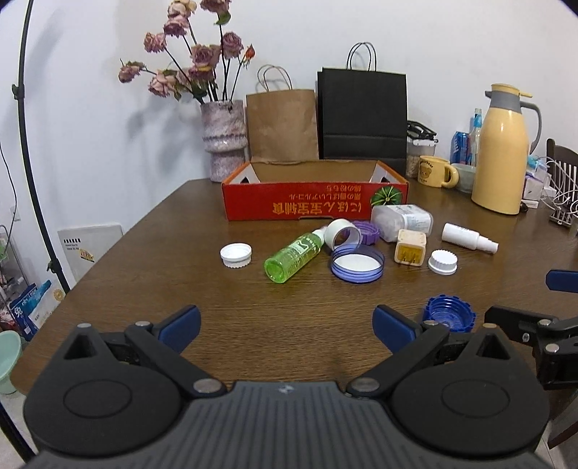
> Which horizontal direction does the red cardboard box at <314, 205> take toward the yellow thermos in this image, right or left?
right
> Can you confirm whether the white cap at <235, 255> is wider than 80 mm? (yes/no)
no
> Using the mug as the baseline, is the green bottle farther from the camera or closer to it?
closer
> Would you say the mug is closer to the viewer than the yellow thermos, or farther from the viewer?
farther
